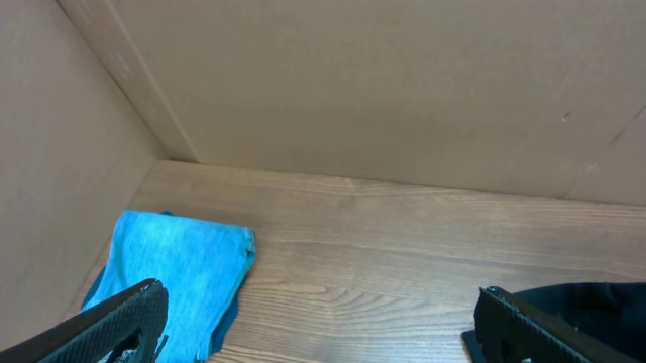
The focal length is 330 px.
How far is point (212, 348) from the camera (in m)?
0.526
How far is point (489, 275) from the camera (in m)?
0.601
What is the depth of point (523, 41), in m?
0.441
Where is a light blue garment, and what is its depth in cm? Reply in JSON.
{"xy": [189, 252], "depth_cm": 56.0}
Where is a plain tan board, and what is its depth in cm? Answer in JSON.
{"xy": [79, 147], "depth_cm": 59.8}
